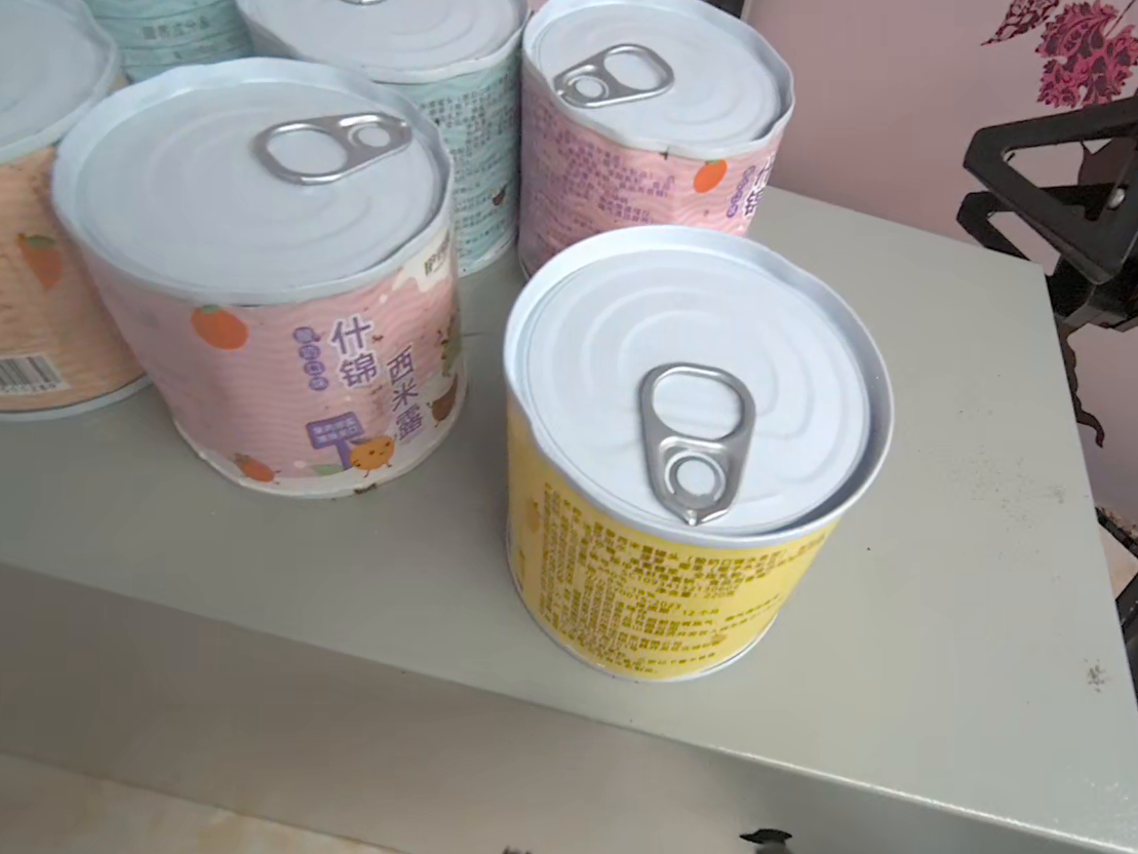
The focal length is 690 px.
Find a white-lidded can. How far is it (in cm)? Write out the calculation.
Position in the image: (251, 183)
Endpoints: (134, 349), (448, 183)
Apparent size = √((448 - 134)² + (349 - 183)²) = 355 px
Real size ≈ 7.1 cm
Depth = focal length · real size / apparent size = 690 · 7.1 / 355 = 13.8 cm
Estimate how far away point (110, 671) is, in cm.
20.9
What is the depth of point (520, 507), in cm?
13.9
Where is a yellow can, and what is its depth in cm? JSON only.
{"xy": [697, 371], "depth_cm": 13.2}
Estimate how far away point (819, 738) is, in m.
0.161
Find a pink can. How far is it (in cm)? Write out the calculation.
Position in the image: (656, 84)
Endpoints: (523, 127), (782, 133)
Apparent size = √((782 - 523)² + (133 - 127)²) = 259 px
Real size ≈ 6.8 cm
Depth = focal length · real size / apparent size = 690 · 6.8 / 259 = 18.1 cm
